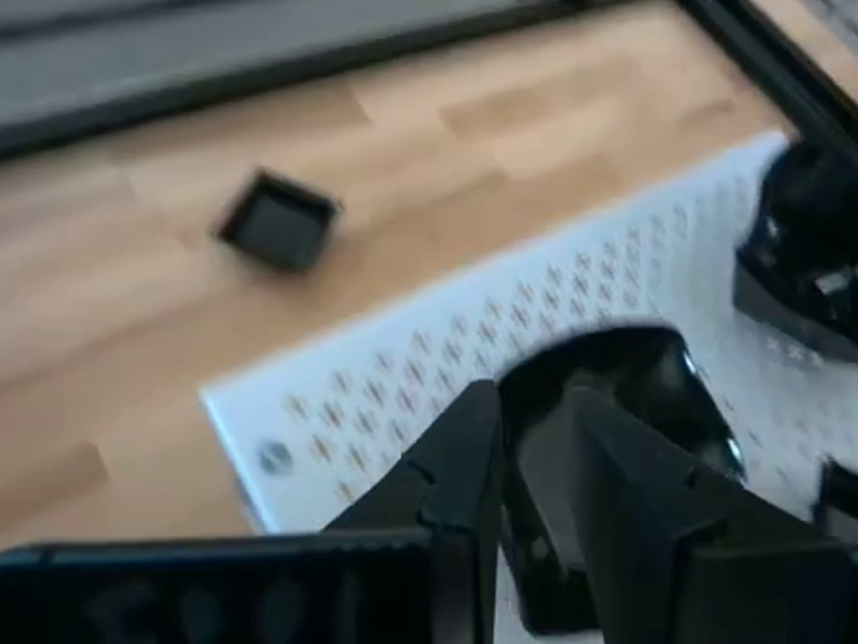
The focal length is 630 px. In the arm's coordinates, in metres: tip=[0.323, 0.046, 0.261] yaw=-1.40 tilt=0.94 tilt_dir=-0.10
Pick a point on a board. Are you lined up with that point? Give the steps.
Board: at (421, 375)
Where the gripper would land if it went straight down: (329, 585)
Gap right in the picture ≈ 0.004 m
Gap up in the picture ≈ 0.051 m
Picture right, in the arm's axes = (cos(yaw), sin(yaw)) = (cos(-1.40), sin(-1.40)) = (0.170, -0.985)
Picture up, in the arm's axes = (-sin(yaw), cos(yaw)) = (0.985, 0.170)
Move = gap right × picture right + gap up × picture up = 0.004 × (0.170, -0.985) + 0.051 × (0.985, 0.170) = (0.051, 0.005) m
Goal = tip + move = (0.323, 0.046) + (0.051, 0.005) = (0.374, 0.051) m
Distance to move = √(0.051² + 0.005²) = 0.051 m
Lined up (within 0.02 m)? 0.051 ≥ 0.02, so no
